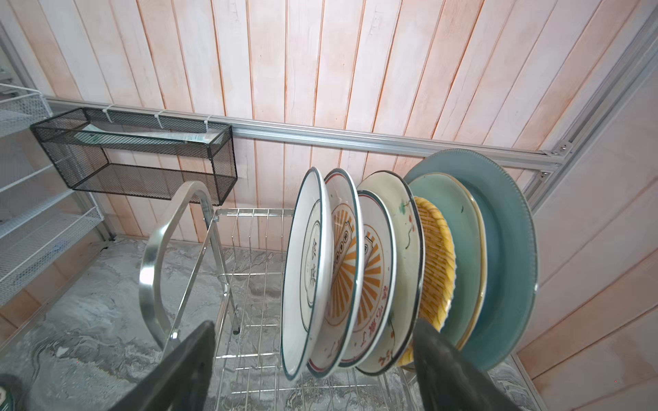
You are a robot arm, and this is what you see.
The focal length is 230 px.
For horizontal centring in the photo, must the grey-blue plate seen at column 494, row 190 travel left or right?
left
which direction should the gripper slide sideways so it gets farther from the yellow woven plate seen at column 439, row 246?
left
